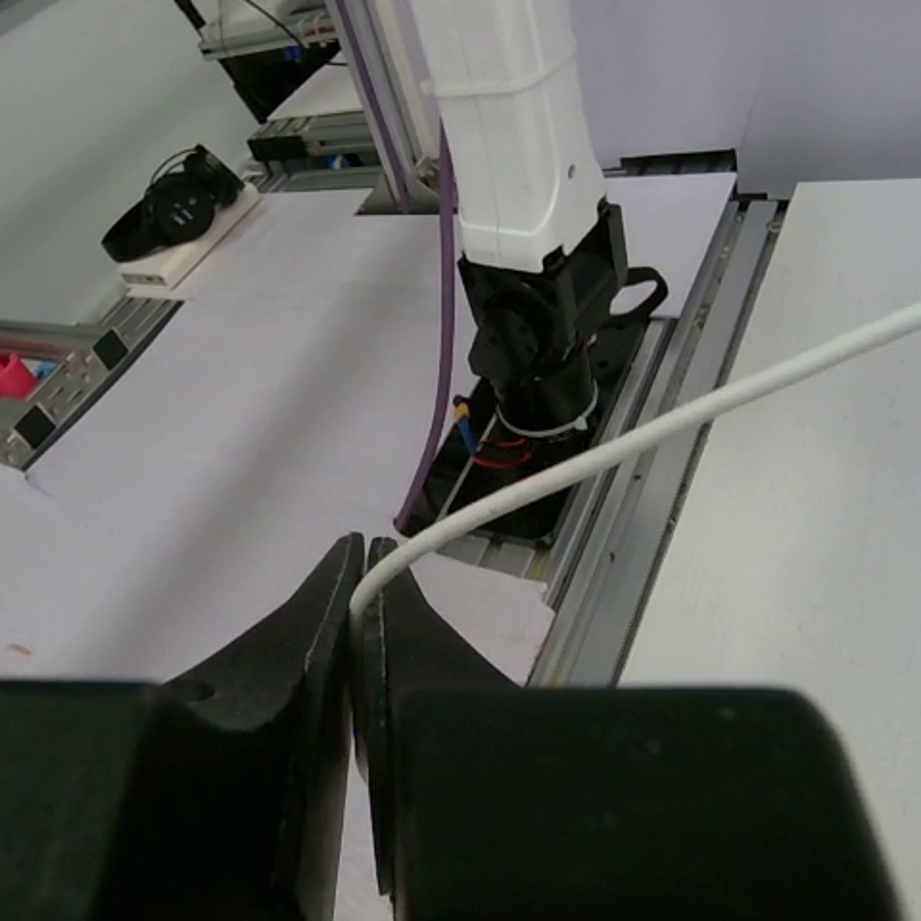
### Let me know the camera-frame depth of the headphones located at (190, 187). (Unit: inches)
approx. 31.6 inches

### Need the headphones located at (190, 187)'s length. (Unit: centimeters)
approx. 15.3 centimeters

